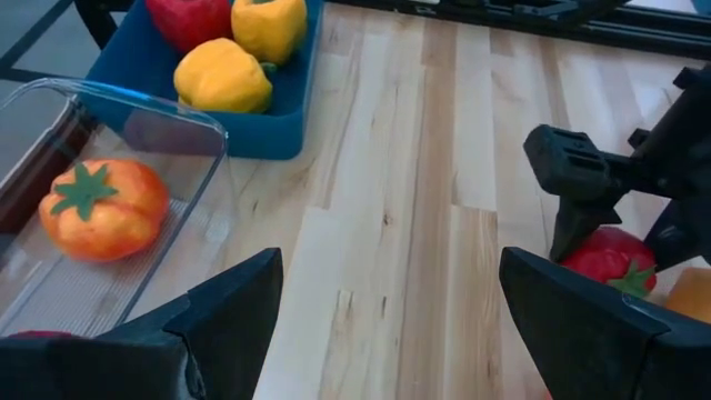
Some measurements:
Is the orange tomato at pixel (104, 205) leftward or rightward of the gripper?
left
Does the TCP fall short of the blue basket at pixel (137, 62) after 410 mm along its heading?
no
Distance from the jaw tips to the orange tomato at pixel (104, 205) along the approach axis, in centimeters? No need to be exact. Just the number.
13
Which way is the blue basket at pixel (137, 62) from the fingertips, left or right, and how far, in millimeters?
left: 235
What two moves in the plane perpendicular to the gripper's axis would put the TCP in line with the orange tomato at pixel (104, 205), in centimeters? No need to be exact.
left: 18, then down: 3
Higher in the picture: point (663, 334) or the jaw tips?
the jaw tips
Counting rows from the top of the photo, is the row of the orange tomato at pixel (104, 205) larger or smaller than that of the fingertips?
smaller
